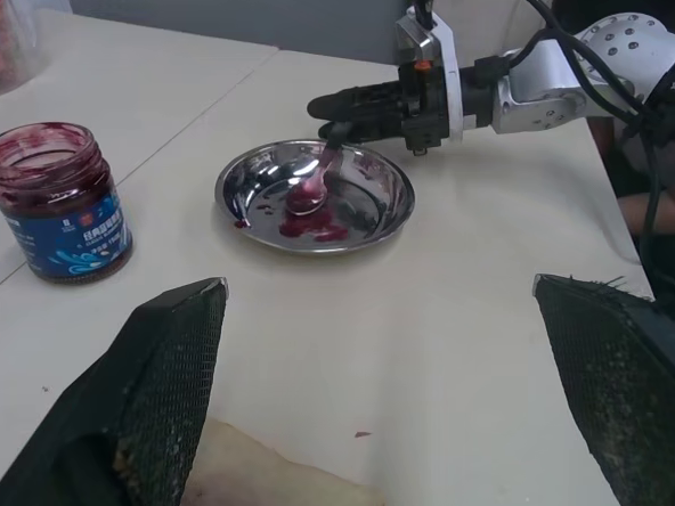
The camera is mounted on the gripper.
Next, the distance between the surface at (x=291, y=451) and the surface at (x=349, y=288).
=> around 107 millimeters
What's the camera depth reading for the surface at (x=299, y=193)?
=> around 344 millimeters
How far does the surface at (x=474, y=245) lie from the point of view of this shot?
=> around 317 millimeters
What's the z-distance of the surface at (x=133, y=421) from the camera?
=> around 61 millimeters
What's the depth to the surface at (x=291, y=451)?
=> around 199 millimeters
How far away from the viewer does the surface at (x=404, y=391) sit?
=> around 226 millimeters
